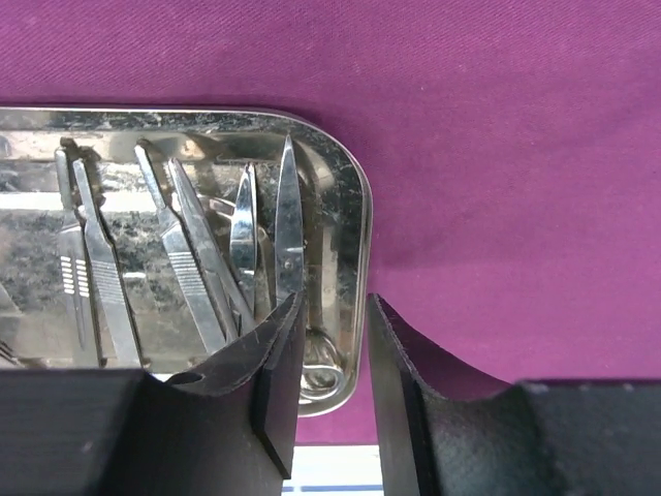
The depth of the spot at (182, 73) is 4.5 inches.
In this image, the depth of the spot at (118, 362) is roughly 7.7 inches.
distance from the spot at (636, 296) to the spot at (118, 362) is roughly 9.5 inches
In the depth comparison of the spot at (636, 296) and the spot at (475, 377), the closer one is the spot at (475, 377).
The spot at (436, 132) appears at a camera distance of 5.0 inches.
